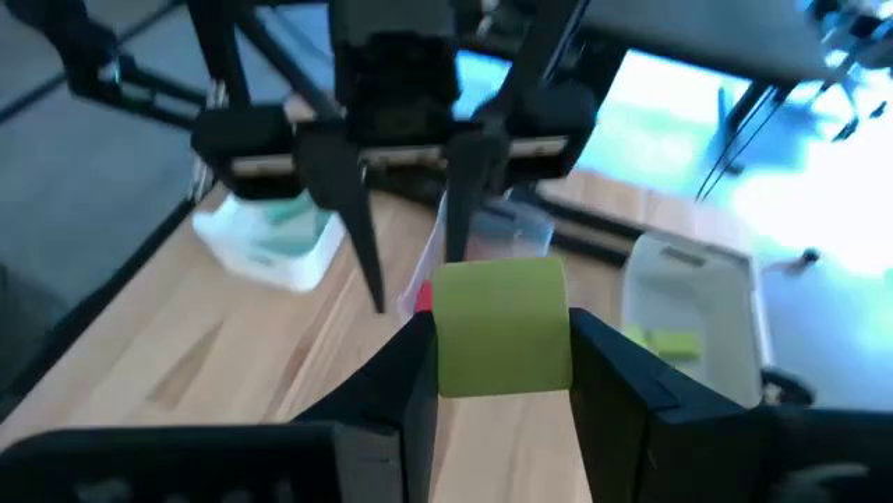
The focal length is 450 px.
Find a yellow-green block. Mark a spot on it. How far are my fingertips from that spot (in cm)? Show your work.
Where the fingertips would meet: pixel (499, 330), depth ≈ 10.9 cm
Yellow-green block: pixel (500, 298), depth ≈ 10.2 cm
Ahead = object depth − fingertip depth = 10.2 − 10.9 = -0.7 cm
Right of the fingertips ≈ -0.1 cm
Down from the fingertips ≈ -0.8 cm
Straight-line distance = √(ahead² + right² + down²) = √((-0.7)² + (-0.1)² + (-0.8)²) = 1.1 cm
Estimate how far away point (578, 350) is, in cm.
9.1
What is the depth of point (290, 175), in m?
0.23
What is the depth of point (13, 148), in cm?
160.2
